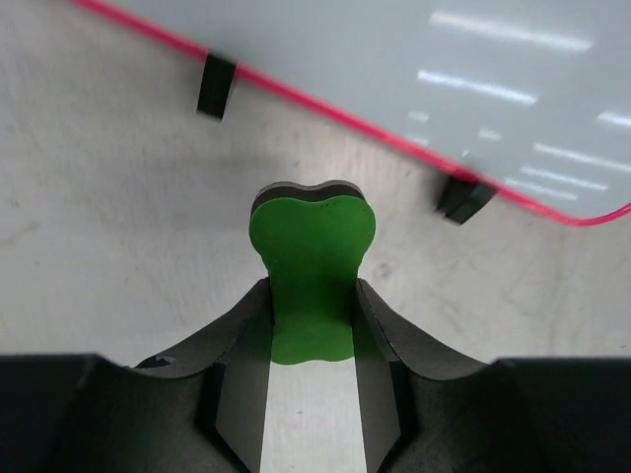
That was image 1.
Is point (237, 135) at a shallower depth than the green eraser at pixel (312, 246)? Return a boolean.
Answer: false
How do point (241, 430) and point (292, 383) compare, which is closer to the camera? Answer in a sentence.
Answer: Between point (241, 430) and point (292, 383), the one that comes first in depth is point (241, 430).
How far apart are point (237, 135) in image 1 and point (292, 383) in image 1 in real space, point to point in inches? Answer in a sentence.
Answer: A straight line from point (237, 135) in image 1 to point (292, 383) in image 1 would be 6.4 in long.
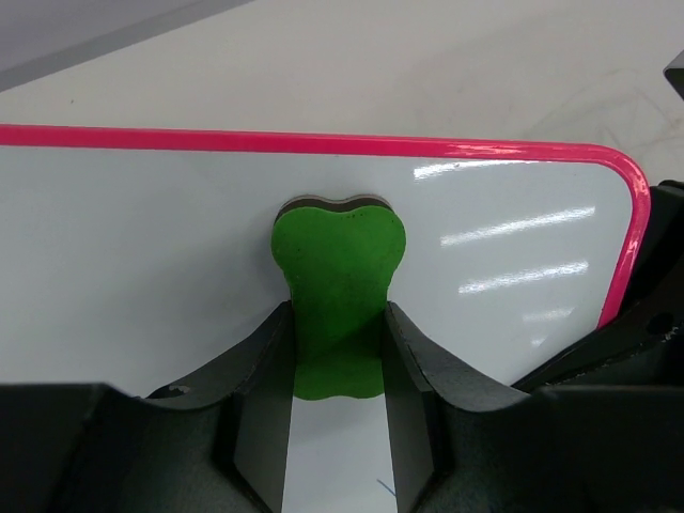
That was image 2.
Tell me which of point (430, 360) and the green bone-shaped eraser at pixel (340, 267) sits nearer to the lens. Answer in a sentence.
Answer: Looking at point (430, 360) and the green bone-shaped eraser at pixel (340, 267), the camera sits closer to point (430, 360).
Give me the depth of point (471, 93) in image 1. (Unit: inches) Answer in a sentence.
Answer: The distance from the camera to point (471, 93) in image 1 is 8.1 in.
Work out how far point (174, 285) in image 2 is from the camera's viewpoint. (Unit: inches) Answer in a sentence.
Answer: The distance between the lens and point (174, 285) in image 2 is 5.7 in.
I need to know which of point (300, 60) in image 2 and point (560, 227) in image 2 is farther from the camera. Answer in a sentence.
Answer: When point (300, 60) in image 2 and point (560, 227) in image 2 are compared by camera distance, the farther is point (300, 60) in image 2.
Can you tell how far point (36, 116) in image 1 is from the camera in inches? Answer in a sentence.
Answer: As far as I can tell, point (36, 116) in image 1 is 7.6 in from the camera.
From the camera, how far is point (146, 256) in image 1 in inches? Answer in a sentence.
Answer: The depth at point (146, 256) in image 1 is 8.7 in.
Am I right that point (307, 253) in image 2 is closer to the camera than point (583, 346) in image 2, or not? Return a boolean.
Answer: true
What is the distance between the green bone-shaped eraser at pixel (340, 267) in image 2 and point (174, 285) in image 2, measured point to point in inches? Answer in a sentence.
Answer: The straight-line distance between the green bone-shaped eraser at pixel (340, 267) in image 2 and point (174, 285) in image 2 is 2.4 in.
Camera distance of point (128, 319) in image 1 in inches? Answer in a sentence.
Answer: The image puts point (128, 319) in image 1 at a depth of 8.9 in.
